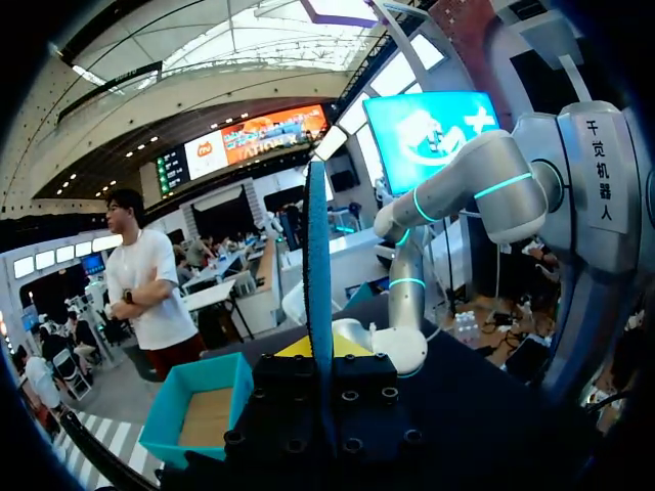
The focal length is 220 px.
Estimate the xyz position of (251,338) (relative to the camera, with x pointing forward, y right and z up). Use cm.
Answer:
(234.8, -89.3, -105.1)

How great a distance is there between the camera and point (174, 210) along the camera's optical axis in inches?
216.34

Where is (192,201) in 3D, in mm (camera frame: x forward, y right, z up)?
(5613, -4057, 1518)

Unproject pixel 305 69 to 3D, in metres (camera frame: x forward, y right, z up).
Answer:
(4.080, -0.515, 4.649)

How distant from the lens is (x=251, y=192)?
599.8cm

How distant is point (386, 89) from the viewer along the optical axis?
2690 mm

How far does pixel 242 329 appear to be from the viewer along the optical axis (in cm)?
239.7

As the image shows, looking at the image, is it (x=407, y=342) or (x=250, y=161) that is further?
(x=250, y=161)

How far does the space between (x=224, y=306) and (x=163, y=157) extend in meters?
6.100

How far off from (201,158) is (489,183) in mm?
6815

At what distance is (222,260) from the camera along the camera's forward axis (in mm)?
3804

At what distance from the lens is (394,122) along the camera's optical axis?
43.92 inches

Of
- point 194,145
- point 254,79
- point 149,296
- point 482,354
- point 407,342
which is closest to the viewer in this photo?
point 407,342

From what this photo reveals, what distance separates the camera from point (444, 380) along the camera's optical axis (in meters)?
0.434

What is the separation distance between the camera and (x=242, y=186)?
19.419 feet

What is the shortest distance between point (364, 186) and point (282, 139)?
2.671 meters

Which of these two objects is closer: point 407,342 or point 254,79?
point 407,342

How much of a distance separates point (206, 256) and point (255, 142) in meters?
3.560

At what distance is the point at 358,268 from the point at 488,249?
1939mm

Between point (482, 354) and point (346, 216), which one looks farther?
point (346, 216)

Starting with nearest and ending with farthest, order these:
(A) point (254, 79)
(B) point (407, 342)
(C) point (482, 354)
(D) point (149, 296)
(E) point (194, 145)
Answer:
1. (B) point (407, 342)
2. (D) point (149, 296)
3. (C) point (482, 354)
4. (A) point (254, 79)
5. (E) point (194, 145)

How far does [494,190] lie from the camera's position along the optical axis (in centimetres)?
24.1

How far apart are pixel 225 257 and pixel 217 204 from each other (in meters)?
2.751
